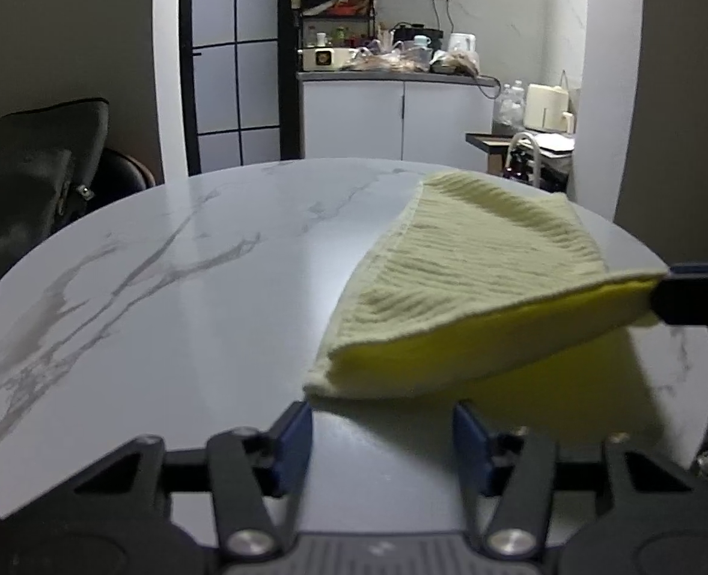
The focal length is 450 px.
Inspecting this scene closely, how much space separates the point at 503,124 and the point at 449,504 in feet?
8.136

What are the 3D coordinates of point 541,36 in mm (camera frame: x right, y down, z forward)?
(1181, -1648, 2356)

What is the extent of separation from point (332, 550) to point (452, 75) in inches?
88.32

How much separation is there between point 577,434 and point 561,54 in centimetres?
280.7

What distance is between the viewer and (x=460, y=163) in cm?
222.1

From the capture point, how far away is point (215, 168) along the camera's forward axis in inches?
101.29

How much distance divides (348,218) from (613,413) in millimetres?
267

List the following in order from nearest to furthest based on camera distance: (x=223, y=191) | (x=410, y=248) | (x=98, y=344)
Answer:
(x=98, y=344) → (x=410, y=248) → (x=223, y=191)

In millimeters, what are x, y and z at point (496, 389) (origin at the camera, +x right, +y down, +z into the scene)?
(63, 45, 188)

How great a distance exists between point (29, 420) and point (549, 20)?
3.064 m

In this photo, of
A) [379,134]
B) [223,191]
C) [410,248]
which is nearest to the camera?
[410,248]

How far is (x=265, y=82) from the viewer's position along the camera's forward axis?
2369mm

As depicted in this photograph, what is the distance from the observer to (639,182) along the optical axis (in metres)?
1.045

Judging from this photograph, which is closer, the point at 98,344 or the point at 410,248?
the point at 98,344

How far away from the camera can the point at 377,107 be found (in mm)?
2016

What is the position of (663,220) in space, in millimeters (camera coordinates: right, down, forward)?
(947, -220, 1115)

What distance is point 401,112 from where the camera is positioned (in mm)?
2044

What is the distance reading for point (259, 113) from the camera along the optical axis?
8.049ft

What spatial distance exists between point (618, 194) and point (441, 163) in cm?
124.0

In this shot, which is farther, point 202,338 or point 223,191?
point 223,191

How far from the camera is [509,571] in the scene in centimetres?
4.6

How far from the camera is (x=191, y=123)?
2.391 m

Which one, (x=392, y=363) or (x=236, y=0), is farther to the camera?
(x=236, y=0)
